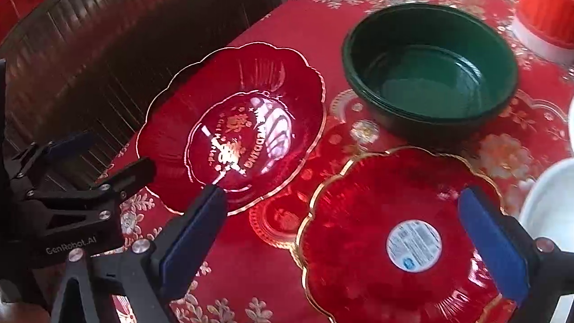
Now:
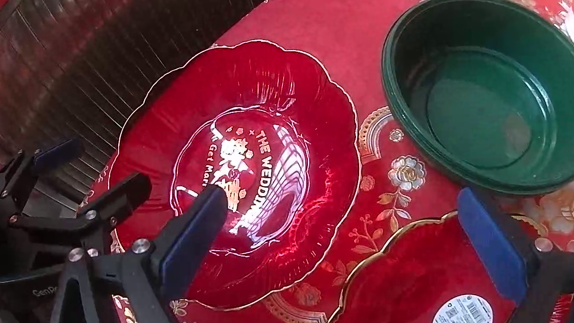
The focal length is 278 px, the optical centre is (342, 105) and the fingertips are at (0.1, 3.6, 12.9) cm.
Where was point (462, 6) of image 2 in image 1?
[409, 13]
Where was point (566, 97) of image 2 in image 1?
[495, 73]
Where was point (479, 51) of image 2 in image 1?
[425, 48]
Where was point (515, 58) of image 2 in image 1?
[454, 50]
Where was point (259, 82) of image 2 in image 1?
[257, 72]
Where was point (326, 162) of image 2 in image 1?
[305, 122]
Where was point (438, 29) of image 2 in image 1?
[390, 31]
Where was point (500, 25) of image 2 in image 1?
[440, 26]
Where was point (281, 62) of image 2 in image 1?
[274, 57]
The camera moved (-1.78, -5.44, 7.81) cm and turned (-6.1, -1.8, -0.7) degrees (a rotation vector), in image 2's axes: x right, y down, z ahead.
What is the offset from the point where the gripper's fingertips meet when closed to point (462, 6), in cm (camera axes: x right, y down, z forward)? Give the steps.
In image 1: (409, 13)
Lens distortion: too large to triangulate
Depth by eye ≈ 22.2 cm
Right of the camera ≈ 10.8 cm
Down from the camera ≈ -9.0 cm
From the fingertips = (right, down, depth) − fingertips = (10.8, -9.0, 22.2) − (0.1, 3.6, 12.9) = (10.7, -12.6, 9.3) cm
Would the fingertips close on that exact spot? no
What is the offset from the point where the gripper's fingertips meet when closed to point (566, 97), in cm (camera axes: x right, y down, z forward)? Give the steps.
In image 1: (495, 73)
Lens distortion: too large to triangulate
Depth by eye ≈ 18.5 cm
Right of the camera ≈ 19.7 cm
Down from the camera ≈ -0.7 cm
From the fingertips = (right, down, depth) − fingertips = (19.7, -0.7, 18.5) − (0.1, 3.6, 12.9) = (19.6, -4.3, 5.6) cm
Would the fingertips close on that exact spot? no
